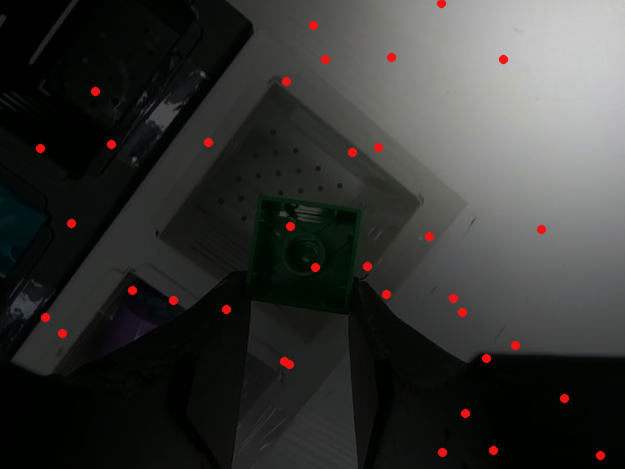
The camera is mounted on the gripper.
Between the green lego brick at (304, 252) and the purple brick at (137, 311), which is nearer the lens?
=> the green lego brick
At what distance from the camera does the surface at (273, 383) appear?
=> 189 millimetres
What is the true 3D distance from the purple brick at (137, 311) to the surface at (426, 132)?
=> 212 millimetres
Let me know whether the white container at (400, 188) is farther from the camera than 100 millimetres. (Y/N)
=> Y
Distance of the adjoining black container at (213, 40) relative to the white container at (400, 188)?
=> 92 millimetres
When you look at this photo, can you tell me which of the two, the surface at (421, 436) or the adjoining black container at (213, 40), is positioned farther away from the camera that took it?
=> the adjoining black container at (213, 40)
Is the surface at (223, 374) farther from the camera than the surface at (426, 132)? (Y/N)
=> N
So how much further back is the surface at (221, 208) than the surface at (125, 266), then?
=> 108 millimetres
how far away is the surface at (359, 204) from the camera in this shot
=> 274 millimetres
